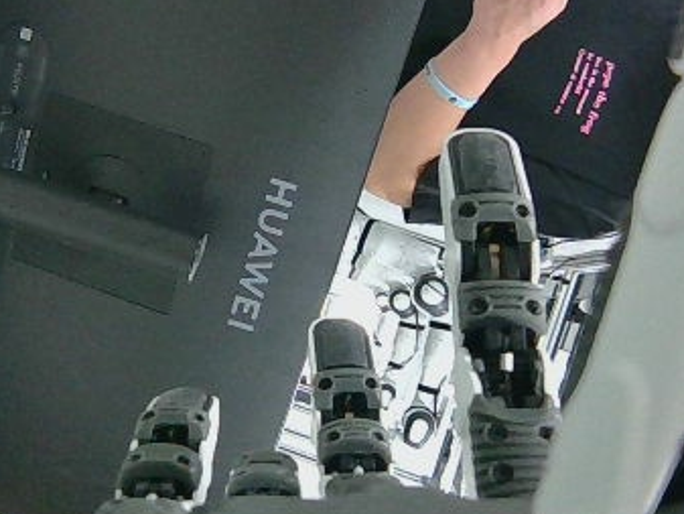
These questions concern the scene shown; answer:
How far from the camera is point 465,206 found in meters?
0.20

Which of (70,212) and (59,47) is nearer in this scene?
(70,212)

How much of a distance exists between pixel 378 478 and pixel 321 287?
1.347 ft

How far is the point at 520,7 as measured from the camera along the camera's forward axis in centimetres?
103.9

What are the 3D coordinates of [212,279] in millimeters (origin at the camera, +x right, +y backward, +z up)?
(-87, -625, -15)

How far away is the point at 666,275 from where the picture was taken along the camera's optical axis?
77mm

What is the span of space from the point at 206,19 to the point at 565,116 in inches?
26.62

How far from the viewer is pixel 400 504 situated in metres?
0.10

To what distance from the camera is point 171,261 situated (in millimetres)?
550

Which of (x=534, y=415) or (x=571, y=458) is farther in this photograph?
(x=534, y=415)

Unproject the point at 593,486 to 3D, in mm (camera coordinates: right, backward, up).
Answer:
(20, -77, -18)

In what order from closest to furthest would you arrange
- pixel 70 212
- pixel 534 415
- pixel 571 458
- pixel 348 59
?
pixel 571 458, pixel 534 415, pixel 70 212, pixel 348 59

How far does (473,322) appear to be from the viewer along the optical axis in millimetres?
192

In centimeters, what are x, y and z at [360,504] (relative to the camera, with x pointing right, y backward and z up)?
(0.2, -10.5, -2.7)

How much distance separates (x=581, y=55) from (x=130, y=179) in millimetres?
727

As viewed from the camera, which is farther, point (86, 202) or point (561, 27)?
point (561, 27)

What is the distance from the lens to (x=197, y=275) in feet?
2.05

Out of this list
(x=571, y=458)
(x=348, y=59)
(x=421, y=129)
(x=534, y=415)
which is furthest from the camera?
(x=421, y=129)

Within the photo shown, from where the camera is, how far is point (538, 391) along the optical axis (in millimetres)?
186

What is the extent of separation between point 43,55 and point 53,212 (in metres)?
0.13

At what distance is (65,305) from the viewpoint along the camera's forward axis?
642mm

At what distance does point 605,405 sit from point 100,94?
578 mm

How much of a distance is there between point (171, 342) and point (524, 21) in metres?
0.61
